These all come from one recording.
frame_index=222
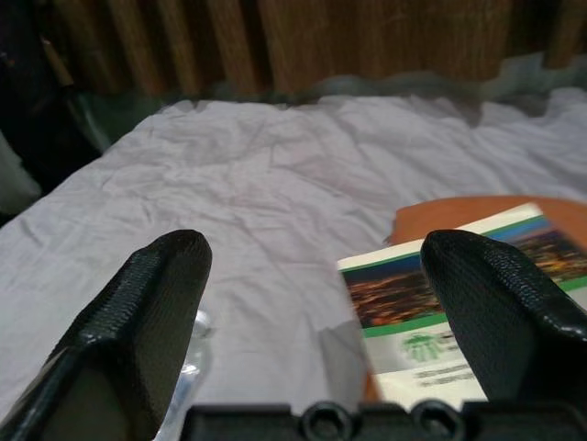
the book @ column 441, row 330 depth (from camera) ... 27 centimetres.
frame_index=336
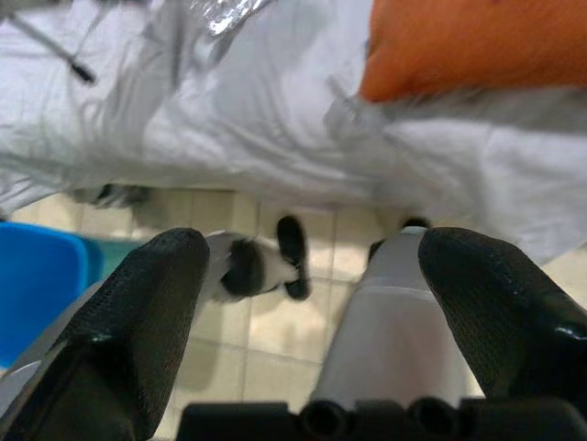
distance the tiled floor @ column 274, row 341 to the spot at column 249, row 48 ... 63 centimetres.
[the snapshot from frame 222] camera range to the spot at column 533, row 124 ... 73 centimetres.
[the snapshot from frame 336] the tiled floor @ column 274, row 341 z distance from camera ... 83 centimetres.
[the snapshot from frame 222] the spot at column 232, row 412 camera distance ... 5 centimetres.
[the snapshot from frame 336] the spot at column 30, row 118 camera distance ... 47 centimetres.
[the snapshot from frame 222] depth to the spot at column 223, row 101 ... 98 centimetres.
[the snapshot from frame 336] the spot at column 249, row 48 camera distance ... 39 centimetres.
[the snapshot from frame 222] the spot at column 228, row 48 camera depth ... 85 centimetres.
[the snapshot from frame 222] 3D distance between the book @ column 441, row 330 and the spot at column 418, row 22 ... 72 centimetres.
